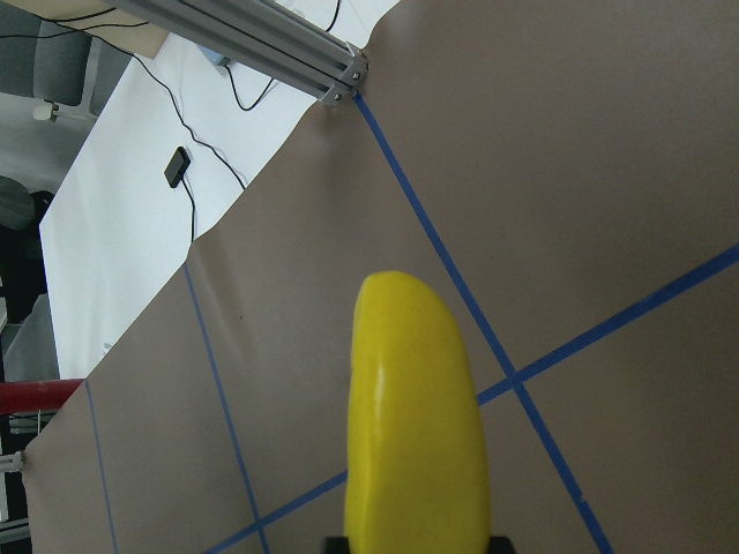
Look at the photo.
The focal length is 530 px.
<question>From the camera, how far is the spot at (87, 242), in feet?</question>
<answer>about 4.4 ft</answer>
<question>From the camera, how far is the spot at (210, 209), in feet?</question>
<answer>about 3.2 ft</answer>
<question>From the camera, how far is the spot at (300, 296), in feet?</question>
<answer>about 2.1 ft</answer>
